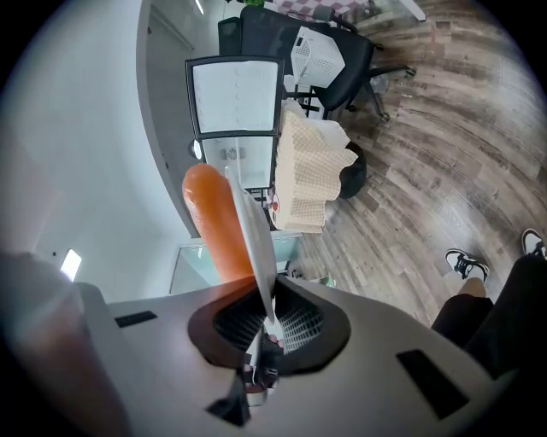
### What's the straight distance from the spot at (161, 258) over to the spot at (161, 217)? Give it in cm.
76.7 cm

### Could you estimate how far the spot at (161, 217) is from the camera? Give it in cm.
172.9 cm

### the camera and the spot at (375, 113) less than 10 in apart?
No

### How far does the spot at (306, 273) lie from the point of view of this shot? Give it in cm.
230.9 cm

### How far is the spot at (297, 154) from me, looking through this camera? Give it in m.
0.527 m

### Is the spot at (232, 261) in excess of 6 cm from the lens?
Yes

